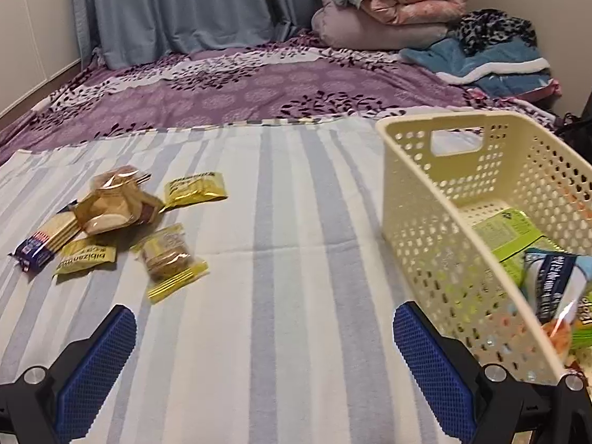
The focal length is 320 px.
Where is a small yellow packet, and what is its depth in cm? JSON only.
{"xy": [185, 191], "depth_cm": 36.6}
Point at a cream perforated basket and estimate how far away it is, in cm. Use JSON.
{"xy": [521, 167], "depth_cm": 26.2}
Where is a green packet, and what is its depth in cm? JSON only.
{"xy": [509, 231], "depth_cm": 21.4}
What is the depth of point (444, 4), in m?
0.94
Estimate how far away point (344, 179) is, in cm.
37.2
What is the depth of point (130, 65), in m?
1.35
